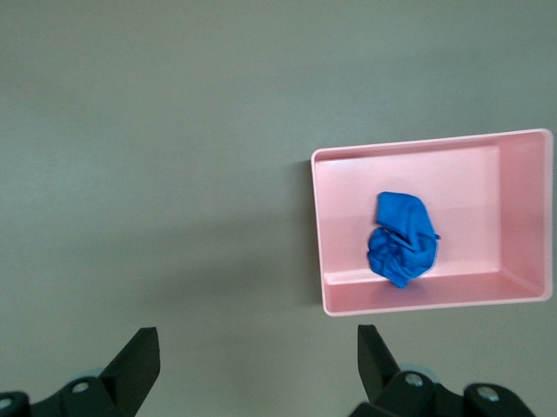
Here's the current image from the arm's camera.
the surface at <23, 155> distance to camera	56.6 centimetres
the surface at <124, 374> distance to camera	11.7 centimetres
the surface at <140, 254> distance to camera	58.1 centimetres
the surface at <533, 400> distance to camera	59.0 centimetres
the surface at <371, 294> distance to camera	53.5 centimetres
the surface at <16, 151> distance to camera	56.6 centimetres
